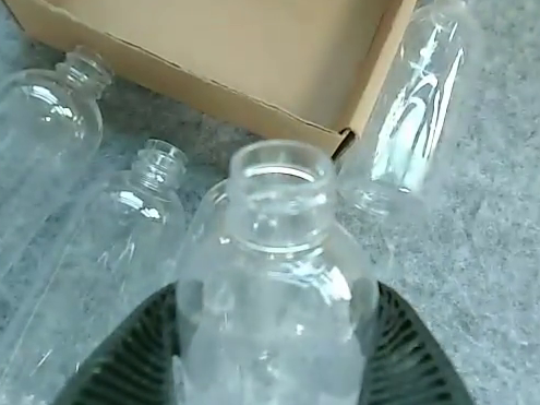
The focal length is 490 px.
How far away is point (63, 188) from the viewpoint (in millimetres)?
212

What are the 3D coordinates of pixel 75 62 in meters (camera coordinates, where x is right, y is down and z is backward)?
(-0.078, -0.056, -0.203)

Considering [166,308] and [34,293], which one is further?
[34,293]

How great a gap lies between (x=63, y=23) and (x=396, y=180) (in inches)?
6.08

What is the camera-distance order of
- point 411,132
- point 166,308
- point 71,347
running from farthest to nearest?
1. point 411,132
2. point 71,347
3. point 166,308

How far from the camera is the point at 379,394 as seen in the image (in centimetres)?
8.9

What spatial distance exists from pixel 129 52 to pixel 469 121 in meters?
0.160

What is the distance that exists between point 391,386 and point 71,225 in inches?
6.28

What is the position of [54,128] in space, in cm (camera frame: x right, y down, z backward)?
(-9.3, -3.2, -21.9)

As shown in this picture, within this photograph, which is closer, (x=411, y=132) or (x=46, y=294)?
(x=46, y=294)

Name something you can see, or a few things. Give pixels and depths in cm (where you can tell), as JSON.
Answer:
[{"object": "cardboard box", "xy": [150, 62], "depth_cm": 19.6}, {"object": "clear held bottle", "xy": [275, 254]}, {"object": "capless bottle", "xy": [416, 103], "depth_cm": 23.7}]

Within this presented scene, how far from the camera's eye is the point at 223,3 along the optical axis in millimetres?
238

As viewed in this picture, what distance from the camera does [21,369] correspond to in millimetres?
192

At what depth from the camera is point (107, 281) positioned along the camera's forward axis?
204 millimetres

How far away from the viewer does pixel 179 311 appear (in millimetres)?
114

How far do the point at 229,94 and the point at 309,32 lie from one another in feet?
0.236

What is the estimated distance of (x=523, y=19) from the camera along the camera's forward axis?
0.844ft

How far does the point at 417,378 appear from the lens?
0.090 metres
